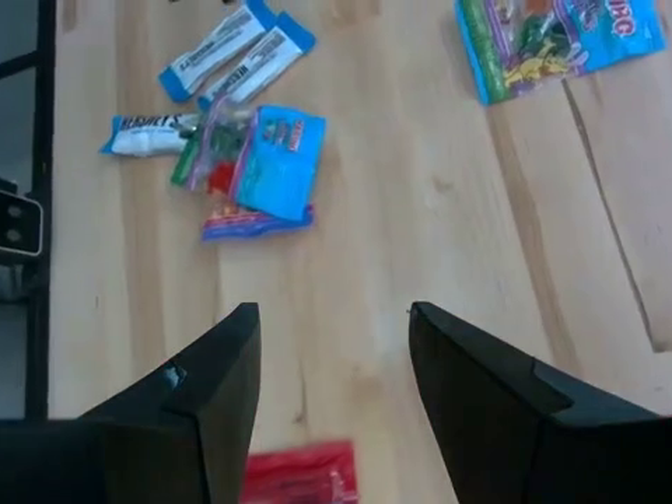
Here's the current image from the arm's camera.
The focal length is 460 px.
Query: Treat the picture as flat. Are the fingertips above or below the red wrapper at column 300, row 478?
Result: above
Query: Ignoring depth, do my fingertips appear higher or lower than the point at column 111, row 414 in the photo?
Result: higher
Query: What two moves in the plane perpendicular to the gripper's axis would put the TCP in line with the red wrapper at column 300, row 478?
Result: left 1.3 cm / down 14.5 cm
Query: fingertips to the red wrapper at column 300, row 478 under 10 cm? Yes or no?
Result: no
